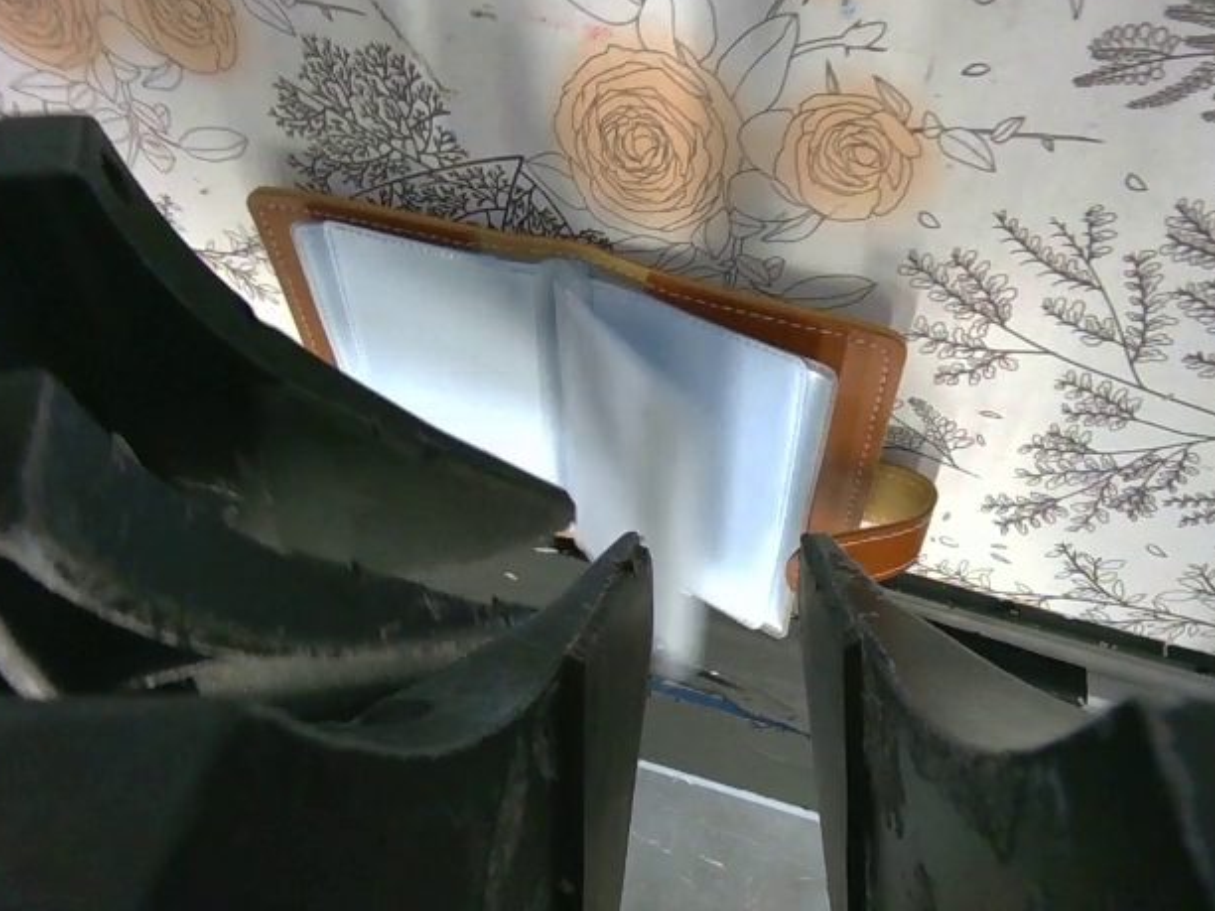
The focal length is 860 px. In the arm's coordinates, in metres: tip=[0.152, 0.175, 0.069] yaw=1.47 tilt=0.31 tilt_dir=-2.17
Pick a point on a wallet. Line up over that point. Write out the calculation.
Wallet: at (681, 395)
Spot straight below the gripper: (785, 388)
Gap right in the picture ~ -0.026 m
Gap up in the picture ~ -0.011 m
Picture right, in the arm's axes = (cos(yaw), sin(yaw)) = (cos(1.47), sin(1.47)) = (0.101, 0.995)
Picture up, in the arm's axes = (-sin(yaw), cos(yaw)) = (-0.995, 0.101)
Move = gap right * picture right + gap up * picture up = -0.026 * (0.101, 0.995) + (-0.011) * (-0.995, 0.101) = (0.008, -0.027) m
Target = tip + move = (0.152, 0.175) + (0.008, -0.027) = (0.160, 0.148) m
Distance to move = sqrt(0.008**2 + (-0.027)**2) = 0.028 m
Already lined up (within 0.02 m)? 0.028 >= 0.02, so no
